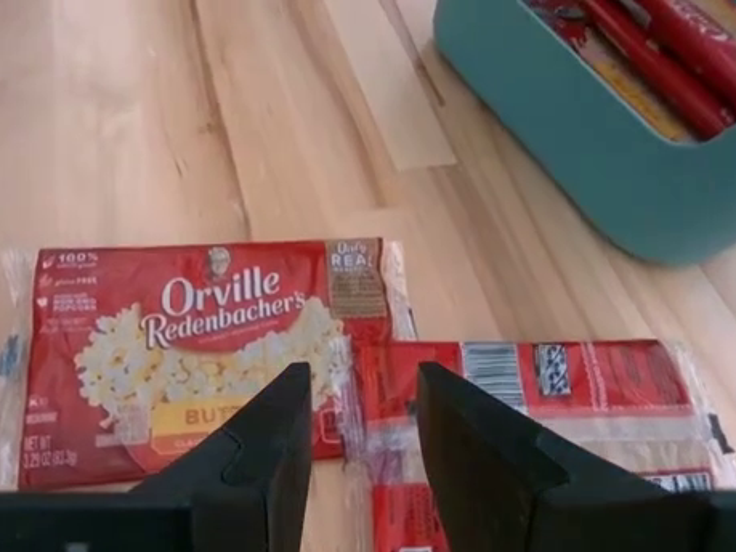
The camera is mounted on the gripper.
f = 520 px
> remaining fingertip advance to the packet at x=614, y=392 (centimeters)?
~11.4 centimeters
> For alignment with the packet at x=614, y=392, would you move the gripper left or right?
right
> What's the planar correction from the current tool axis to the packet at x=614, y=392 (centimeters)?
right 12.7 centimeters, down 7.4 centimeters
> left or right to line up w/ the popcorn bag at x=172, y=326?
left
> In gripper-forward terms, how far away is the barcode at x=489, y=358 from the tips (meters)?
~0.115 meters
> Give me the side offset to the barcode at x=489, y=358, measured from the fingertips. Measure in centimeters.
right 6.7 centimeters
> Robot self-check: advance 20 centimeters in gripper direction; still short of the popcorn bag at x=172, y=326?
no
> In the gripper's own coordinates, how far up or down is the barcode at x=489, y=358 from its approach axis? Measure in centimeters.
down 5.6 centimeters
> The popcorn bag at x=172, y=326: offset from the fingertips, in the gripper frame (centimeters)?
left 7.5 centimeters, down 3.9 centimeters, forward 11.2 centimeters
